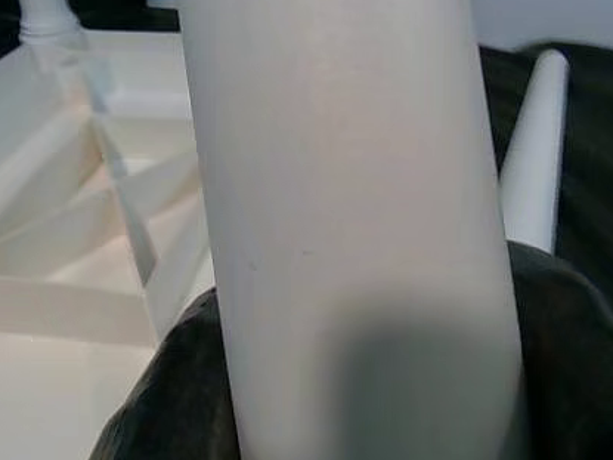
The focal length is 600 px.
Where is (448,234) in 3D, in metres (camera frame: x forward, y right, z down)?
(0.064, 0.015, 0.000)

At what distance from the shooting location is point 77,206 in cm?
31.6

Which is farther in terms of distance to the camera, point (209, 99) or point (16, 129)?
point (16, 129)

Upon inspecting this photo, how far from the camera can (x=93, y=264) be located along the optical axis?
310 millimetres

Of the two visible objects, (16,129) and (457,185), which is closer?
(457,185)

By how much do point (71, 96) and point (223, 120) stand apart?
16.25 inches

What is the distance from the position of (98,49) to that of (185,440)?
17.91 inches

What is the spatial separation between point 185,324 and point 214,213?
0.63 inches

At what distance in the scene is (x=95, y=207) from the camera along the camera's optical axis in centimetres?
32.4

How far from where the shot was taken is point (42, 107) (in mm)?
416

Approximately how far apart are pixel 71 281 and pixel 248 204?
25.7cm

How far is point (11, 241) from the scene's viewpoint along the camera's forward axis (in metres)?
0.288

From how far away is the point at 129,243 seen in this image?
326 millimetres

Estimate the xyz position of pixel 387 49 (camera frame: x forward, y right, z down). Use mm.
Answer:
(62, 9, -19)

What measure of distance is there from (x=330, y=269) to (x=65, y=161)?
0.353 metres

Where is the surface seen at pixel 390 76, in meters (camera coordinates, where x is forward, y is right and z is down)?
(0.062, 0.009, -0.016)

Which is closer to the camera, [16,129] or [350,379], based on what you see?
[350,379]

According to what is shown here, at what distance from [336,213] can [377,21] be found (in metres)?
0.021

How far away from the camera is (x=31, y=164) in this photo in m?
0.365

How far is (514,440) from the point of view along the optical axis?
65mm

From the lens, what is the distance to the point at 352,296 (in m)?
0.063
